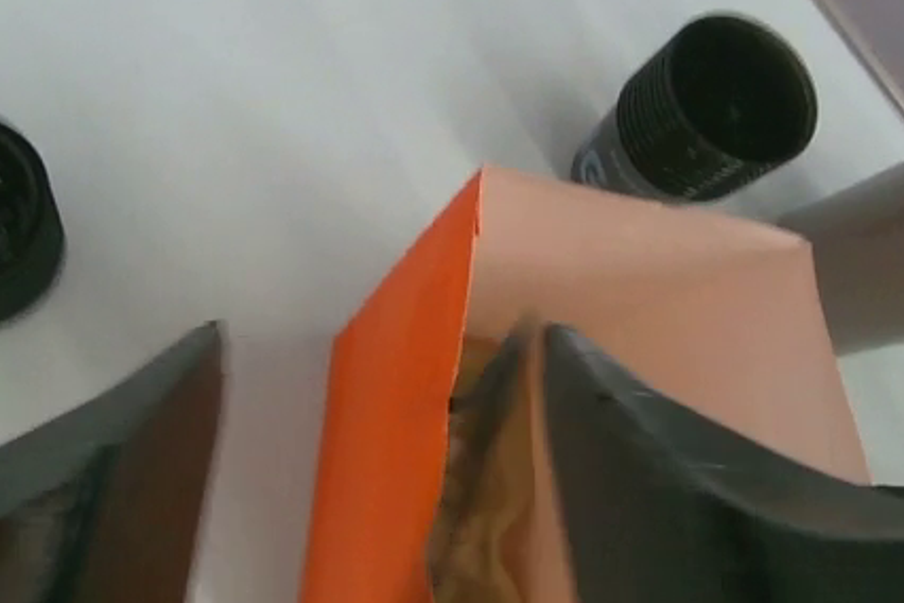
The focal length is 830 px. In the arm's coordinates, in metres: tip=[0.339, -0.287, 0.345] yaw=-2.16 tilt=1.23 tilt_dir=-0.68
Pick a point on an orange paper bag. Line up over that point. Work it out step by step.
Orange paper bag: at (701, 300)
Spot straight below the gripper: (245, 470)
Gap right in the picture: about 0.144 m
Gap up in the picture: about 0.045 m
Picture right, in the arm's axes = (cos(yaw), sin(yaw)) = (cos(-2.16), sin(-2.16)) = (-0.556, -0.831)
Picture up, in the arm's axes = (-sin(yaw), cos(yaw)) = (0.831, -0.556)
Move = gap right * picture right + gap up * picture up = 0.144 * (-0.556, -0.831) + 0.045 * (0.831, -0.556) = (-0.043, -0.145) m
Target = tip + move = (0.339, -0.287) + (-0.043, -0.145) = (0.296, -0.432) m
Length of the move = sqrt((-0.043)^2 + (-0.145)^2) = 0.151 m
Lined up before moving (within 0.02 m)? 0.151 >= 0.02, so no
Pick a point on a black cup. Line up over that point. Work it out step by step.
Black cup: at (714, 113)
Spot straight below the gripper: (245, 470)
Gap right in the picture: about 0.255 m
Gap up in the picture: about 0.196 m
Picture right, in the arm's axes = (cos(yaw), sin(yaw)) = (cos(-2.16), sin(-2.16)) = (-0.556, -0.831)
Picture up, in the arm's axes = (-sin(yaw), cos(yaw)) = (0.831, -0.556)
Move = gap right * picture right + gap up * picture up = 0.255 * (-0.556, -0.831) + 0.196 * (0.831, -0.556) = (0.021, -0.321) m
Target = tip + move = (0.339, -0.287) + (0.021, -0.321) = (0.360, -0.608) m
Length of the move = sqrt(0.021^2 + (-0.321)^2) = 0.322 m
Lined up before moving (within 0.02 m)? 0.322 >= 0.02, so no
